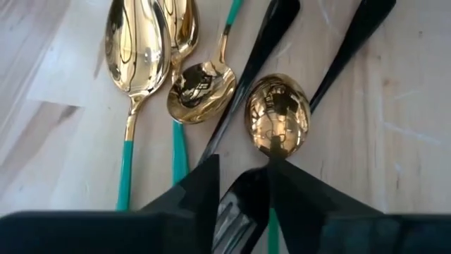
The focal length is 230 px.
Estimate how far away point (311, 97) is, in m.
0.132
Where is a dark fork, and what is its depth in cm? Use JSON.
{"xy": [262, 49], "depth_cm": 14.2}
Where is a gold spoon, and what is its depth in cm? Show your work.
Position in the image: (277, 118)
Endpoints: (253, 91), (303, 141)
Span in the image = sqrt((303 - 253)**2 + (141 - 91)**2) = 71 px
True span ~ 3.5 cm
Distance from the camera = focal length * true span / span in the image = 230 * 3.5 / 71 = 11.3 cm
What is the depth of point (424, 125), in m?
0.123
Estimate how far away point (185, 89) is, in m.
0.113
